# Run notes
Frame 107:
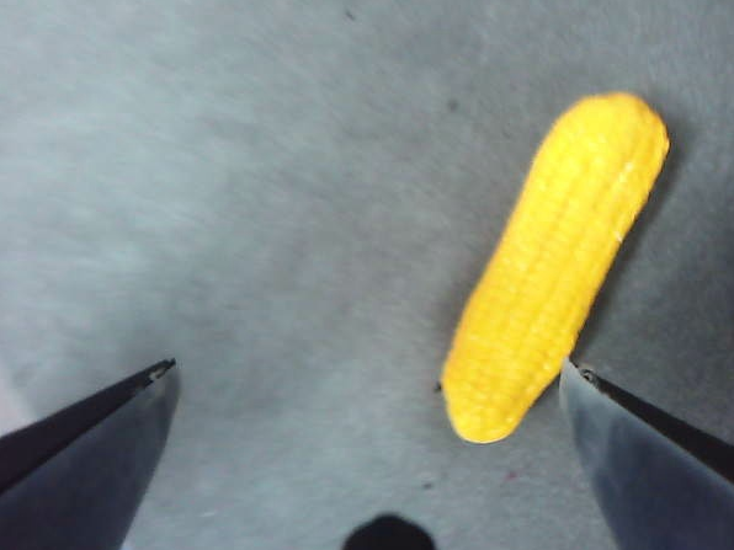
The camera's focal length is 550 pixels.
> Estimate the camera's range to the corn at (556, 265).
184 millimeters.
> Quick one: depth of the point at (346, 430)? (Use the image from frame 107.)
234 millimeters.
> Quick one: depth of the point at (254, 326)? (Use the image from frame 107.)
254 millimeters.
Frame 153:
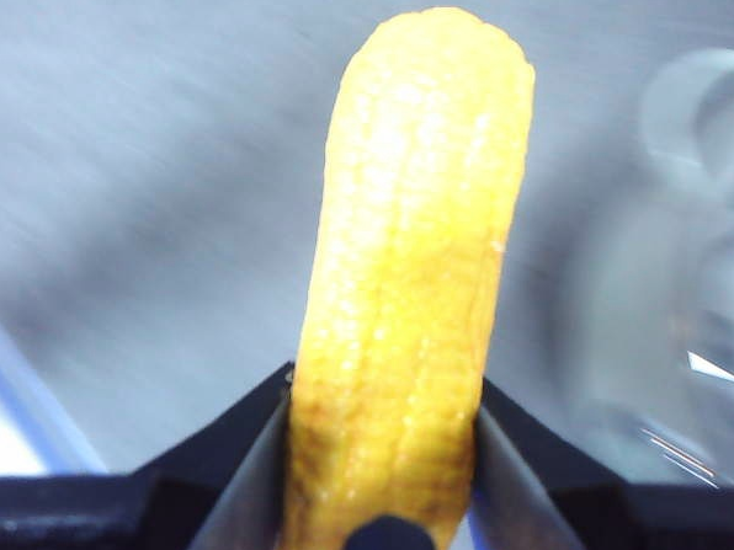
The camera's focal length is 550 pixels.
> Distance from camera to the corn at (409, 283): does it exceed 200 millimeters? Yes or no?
No.
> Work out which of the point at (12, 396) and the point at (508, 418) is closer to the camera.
The point at (508, 418).
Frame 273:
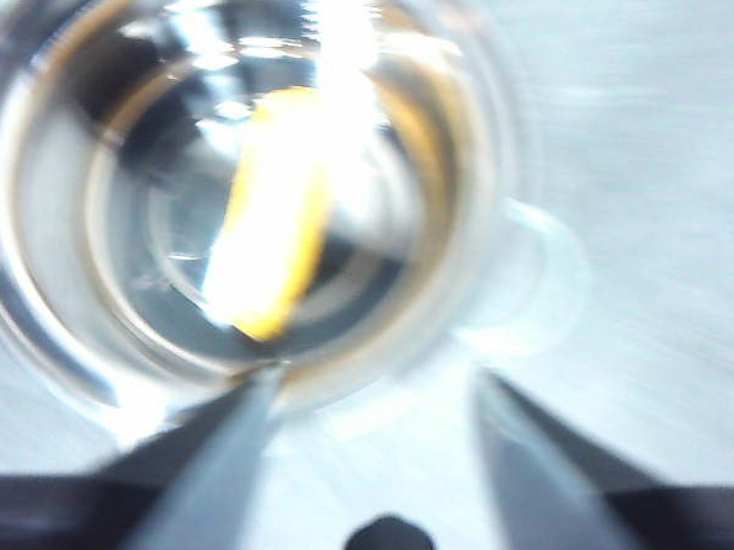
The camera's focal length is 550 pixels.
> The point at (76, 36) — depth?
259 millimeters.
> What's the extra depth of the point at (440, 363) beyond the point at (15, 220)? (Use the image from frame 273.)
122 millimeters.
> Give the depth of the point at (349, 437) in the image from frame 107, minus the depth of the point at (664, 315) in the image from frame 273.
-147 millimeters.
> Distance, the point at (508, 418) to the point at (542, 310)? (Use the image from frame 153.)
237 millimeters.
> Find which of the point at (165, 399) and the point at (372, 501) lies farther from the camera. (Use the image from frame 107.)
The point at (372, 501).
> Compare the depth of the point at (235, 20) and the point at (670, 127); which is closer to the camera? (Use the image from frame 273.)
The point at (235, 20).
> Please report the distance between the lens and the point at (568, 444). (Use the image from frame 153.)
92 millimeters.
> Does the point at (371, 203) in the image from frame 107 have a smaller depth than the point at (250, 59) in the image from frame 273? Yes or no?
Yes.
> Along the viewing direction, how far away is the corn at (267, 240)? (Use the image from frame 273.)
303 millimeters.
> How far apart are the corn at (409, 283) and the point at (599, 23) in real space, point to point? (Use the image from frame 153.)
346 millimeters.
